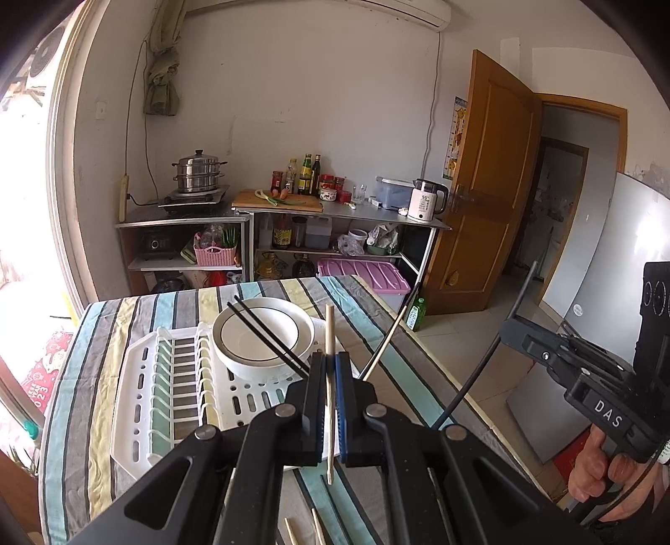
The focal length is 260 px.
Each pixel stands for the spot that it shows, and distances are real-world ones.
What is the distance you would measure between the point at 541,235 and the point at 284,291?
13.353ft

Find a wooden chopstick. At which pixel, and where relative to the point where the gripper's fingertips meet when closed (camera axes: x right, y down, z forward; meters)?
(330,335), offset (-0.001, -0.011, 0.011)

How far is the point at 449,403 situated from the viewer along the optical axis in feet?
1.258

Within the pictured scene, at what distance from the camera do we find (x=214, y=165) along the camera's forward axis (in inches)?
43.93

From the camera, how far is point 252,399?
346 mm

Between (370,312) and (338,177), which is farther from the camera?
(338,177)

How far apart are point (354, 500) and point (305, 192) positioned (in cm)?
154.8

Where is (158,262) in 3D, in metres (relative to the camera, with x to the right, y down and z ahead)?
(-0.945, -0.166, 1.166)

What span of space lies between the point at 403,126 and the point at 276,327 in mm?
1656

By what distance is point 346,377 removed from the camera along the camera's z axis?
9.9 cm

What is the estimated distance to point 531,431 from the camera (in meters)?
0.915

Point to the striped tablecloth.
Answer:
[83,402]

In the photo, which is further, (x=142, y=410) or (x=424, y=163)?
(x=424, y=163)

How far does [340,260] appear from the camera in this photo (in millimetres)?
1686

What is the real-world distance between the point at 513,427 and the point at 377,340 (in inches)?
49.81

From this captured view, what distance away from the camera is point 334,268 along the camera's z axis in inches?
62.73

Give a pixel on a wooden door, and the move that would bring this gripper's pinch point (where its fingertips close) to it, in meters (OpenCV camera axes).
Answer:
(490, 188), offset (1.057, -0.731, 1.250)

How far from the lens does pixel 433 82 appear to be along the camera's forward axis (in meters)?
1.250

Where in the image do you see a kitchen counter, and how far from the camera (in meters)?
(335,209), 1.292 meters

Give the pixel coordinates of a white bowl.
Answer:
(264,335)

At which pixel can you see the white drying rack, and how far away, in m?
(167, 385), 0.324 m

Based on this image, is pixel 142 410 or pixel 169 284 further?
pixel 169 284

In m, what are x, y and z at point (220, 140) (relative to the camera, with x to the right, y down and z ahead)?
(-0.675, -0.927, 1.259)
